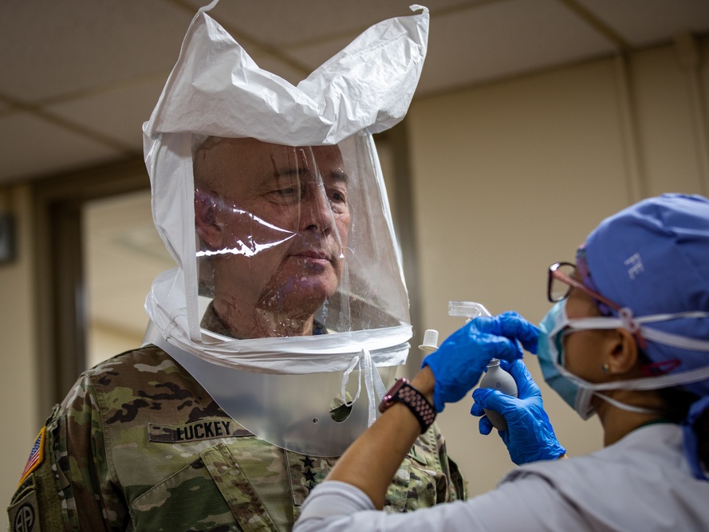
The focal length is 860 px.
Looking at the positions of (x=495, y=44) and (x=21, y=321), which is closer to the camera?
(x=495, y=44)

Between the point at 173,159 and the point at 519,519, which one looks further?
the point at 173,159

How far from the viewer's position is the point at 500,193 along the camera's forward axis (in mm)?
3111

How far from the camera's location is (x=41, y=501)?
1397 millimetres

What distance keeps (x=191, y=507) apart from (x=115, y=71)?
5.95 feet

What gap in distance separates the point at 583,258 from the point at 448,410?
198 cm

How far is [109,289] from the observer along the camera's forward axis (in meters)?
6.75

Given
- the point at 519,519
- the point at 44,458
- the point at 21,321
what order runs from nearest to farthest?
the point at 519,519
the point at 44,458
the point at 21,321

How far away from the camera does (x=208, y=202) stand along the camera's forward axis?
1.61 metres

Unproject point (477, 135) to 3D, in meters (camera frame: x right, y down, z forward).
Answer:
(0.45, -0.48, 3.17)

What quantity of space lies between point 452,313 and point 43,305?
110 inches

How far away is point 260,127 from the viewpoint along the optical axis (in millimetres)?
1487

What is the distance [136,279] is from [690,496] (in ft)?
18.8

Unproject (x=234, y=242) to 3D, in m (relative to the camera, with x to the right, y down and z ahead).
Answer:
(-0.22, -0.04, 1.59)

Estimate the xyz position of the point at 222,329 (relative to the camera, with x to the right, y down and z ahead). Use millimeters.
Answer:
(-243, 118, 1584)

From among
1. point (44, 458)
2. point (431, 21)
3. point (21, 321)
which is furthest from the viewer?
point (21, 321)

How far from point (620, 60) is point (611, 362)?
6.84ft

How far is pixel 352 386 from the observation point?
5.38ft

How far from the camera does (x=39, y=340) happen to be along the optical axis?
12.2 feet

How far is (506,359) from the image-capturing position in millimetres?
1230

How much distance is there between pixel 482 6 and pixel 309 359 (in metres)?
1.46

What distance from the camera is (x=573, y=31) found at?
277cm

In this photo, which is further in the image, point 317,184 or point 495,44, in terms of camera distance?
point 495,44
